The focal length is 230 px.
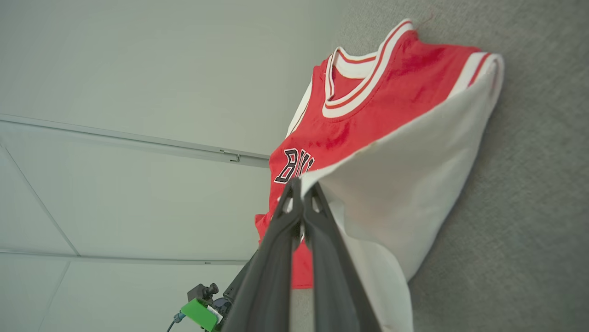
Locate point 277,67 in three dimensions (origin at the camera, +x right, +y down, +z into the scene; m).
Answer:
(-0.047, -0.265, 0.621)

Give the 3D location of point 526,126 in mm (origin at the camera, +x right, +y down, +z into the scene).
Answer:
(102, -17, 96)

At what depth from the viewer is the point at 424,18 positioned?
151 mm

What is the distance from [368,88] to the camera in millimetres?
185

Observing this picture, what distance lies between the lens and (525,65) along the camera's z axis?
97 mm

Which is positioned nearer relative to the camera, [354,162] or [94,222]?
[354,162]

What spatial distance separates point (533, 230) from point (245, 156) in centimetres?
80.3

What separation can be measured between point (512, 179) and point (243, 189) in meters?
0.934

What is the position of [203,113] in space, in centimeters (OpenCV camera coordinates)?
(-27.8, -15.6, 69.3)

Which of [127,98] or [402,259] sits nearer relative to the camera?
[402,259]

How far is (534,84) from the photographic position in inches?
3.70

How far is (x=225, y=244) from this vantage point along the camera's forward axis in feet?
4.166

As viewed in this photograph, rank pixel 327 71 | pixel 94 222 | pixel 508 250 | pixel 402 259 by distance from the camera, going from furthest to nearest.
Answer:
pixel 94 222 → pixel 327 71 → pixel 402 259 → pixel 508 250

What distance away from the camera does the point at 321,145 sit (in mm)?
252

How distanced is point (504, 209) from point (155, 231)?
4.182 ft

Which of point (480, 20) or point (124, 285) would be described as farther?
point (124, 285)

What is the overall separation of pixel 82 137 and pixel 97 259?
806mm

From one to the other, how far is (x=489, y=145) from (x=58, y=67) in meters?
0.824

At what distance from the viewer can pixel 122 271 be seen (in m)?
1.157

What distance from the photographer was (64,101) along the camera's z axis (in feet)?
1.906

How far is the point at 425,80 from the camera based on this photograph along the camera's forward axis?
0.133m

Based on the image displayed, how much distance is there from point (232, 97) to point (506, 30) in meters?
0.647

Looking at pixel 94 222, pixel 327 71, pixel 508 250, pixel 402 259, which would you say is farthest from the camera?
pixel 94 222
